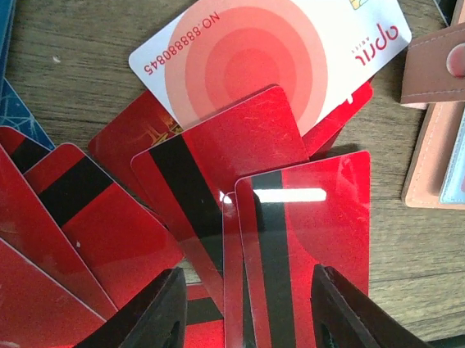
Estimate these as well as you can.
Which way, left or right in the image, would the paler red card located at (13, 213) be shoved if the red VIP card located at (305, 213) were pushed straight into it?
(1) right
(2) left
2
Looking from the camera, on which side of the red VIP card located at (305, 213) would you find the paler red card located at (13, 213), right or left?
(1) left
(2) right
1
